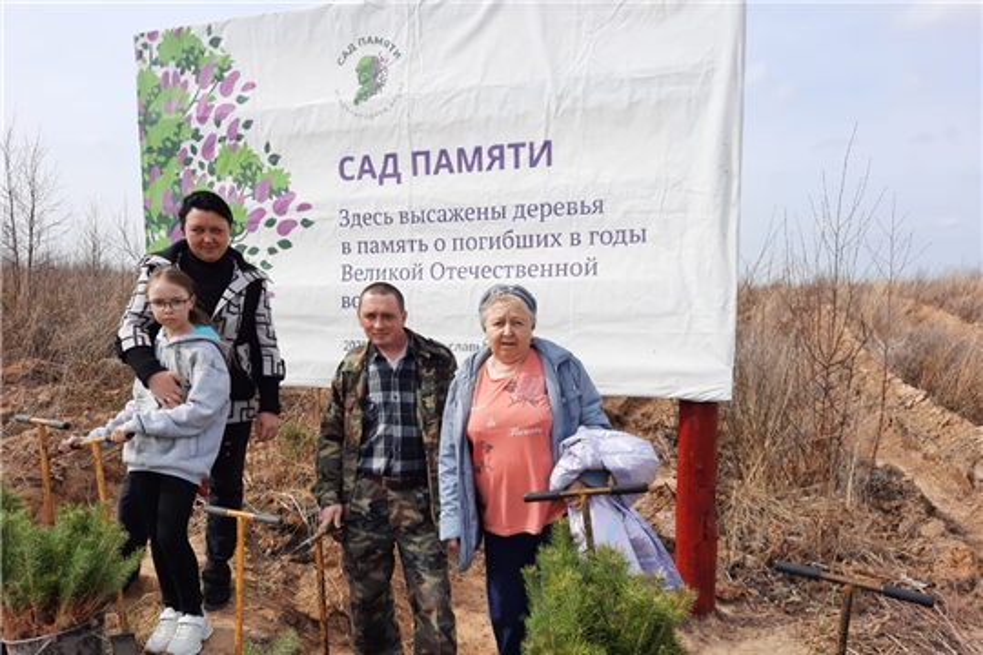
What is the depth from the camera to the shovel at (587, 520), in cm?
219.5
